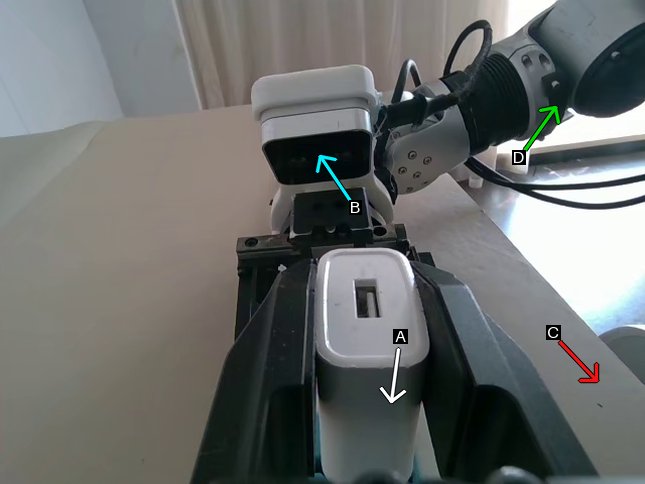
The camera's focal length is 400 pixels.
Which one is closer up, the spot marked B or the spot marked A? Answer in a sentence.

Out of the spot marked B and the spot marked A, closest to the camera is the spot marked A.

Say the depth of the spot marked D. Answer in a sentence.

The spot marked D lies at roughly 9.3 inches from the camera.

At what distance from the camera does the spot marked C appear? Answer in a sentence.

In this image, the depth of the spot marked C is roughly 7.1 inches.

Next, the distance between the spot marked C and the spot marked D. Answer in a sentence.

The distance separating the spot marked C and the spot marked D is roughly 6.1 inches.

